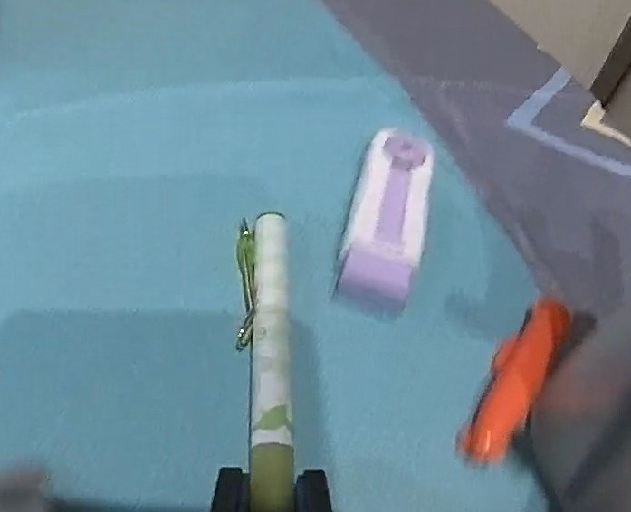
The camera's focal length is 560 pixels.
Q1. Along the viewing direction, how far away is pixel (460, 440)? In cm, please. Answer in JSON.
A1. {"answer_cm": 14.2}

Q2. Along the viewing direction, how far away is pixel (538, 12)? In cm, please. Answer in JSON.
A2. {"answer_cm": 62.1}

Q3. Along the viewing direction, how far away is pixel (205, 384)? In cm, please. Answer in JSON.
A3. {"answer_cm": 13.7}

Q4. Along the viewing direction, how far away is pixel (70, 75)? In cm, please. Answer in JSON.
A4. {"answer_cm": 21.2}

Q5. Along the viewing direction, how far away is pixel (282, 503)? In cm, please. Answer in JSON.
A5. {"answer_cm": 10.8}

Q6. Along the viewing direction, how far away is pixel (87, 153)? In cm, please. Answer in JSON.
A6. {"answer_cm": 18.3}

